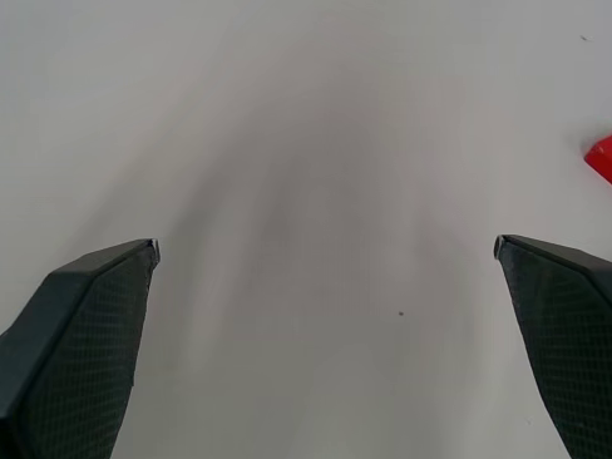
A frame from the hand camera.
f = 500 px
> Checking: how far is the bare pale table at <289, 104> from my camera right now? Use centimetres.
Approximately 20.5 cm.
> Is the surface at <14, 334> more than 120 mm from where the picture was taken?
No.
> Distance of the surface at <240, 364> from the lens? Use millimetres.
Approximately 138 mm.
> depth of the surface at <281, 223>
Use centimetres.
Approximately 16.9 cm.
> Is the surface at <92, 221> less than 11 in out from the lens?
Yes.
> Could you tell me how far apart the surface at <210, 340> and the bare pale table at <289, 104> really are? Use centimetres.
Approximately 10.7 cm.
